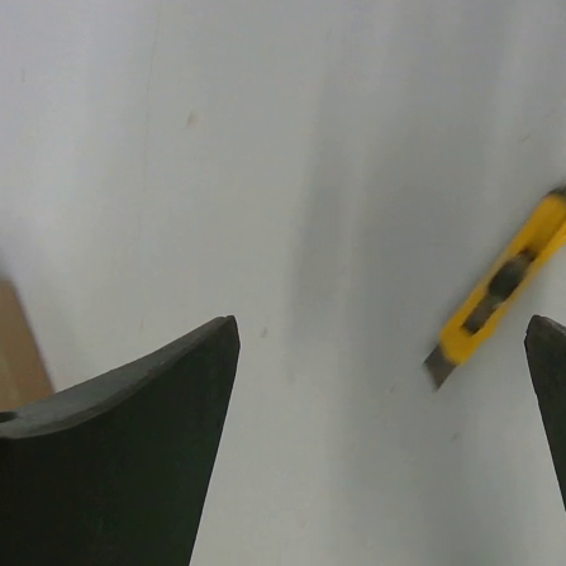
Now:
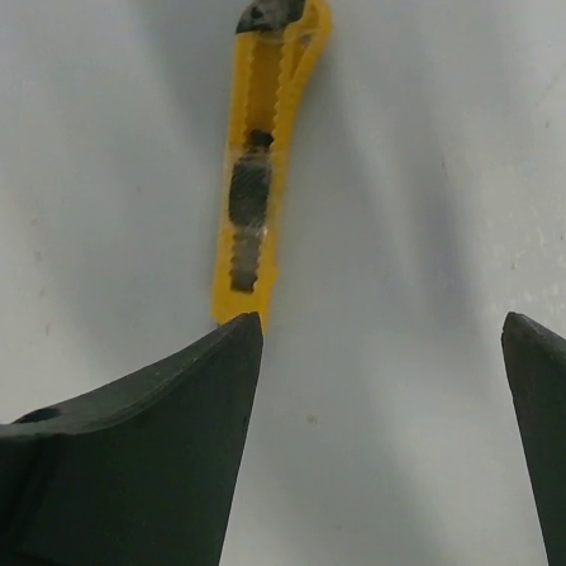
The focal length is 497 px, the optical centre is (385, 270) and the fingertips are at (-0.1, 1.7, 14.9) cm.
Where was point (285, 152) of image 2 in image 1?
[542, 266]
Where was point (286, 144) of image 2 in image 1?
[545, 262]
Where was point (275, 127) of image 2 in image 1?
[543, 251]
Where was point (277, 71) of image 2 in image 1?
[561, 224]
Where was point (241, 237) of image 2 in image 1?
[488, 299]
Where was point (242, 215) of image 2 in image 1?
[496, 288]
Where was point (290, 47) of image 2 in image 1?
out of view
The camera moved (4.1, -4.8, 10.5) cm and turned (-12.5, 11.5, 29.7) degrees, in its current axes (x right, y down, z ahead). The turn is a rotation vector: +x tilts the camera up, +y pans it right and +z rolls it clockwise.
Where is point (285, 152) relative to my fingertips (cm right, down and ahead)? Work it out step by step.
Same point in image 1: (542, 266)
Lens distortion: small
With the camera's turn undone = (542, 266) rotated by (12.5, -11.5, -29.7) degrees = (395, 109)
Shift in x = 395 - 285 = 110 px
Pixels from centre = 395 - 385 = 10 px
Depth = (focal length × move right - pixels from centre × move ahead) / shift = (497 × 4.1 - 10 × 10.5) / 110 = (2037.7 - 105) / 110 = 1932.7 / 110 = 17.6 cm
Right of the camera = (x - centre x) × depth / focal length = (285 - 385) × 17.6 / 497 = -3.5 cm
Down from the camera = (y - centre y) × depth / focal length = (152 - 270) × 17.6 / 497 = -4.2 cm
From the fingertips = (right, down, depth) - fingertips = (-3.5, -4.2, 17.6) - (-0.1, 1.7, 14.9) = (-3.4, -5.9, 2.7) cm
Between the fingers? no
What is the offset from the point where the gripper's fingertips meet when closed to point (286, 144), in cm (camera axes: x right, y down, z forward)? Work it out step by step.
Same point in image 1: (545, 262)
Lens distortion: small
With the camera's turn undone = (545, 262) rotated by (12.5, -11.5, -29.7) degrees = (396, 104)
Shift in x = 396 - 286 = 110 px
Pixels from centre = 396 - 385 = 11 px
Depth = (focal length × move right - pixels from centre × move ahead) / shift = (497 × 4.1 - 11 × 10.5) / 110 = (2037.7 - 115.5) / 110 = 1922.2 / 110 = 17.5 cm
Right of the camera = (x - centre x) × depth / focal length = (286 - 385) × 17.5 / 497 = -3.5 cm
Down from the camera = (y - centre y) × depth / focal length = (144 - 270) × 17.5 / 497 = -4.4 cm
From the fingertips = (right, down, depth) - fingertips = (-3.5, -4.4, 17.5) - (-0.1, 1.7, 14.9) = (-3.4, -6.1, 2.6) cm
Between the fingers? no
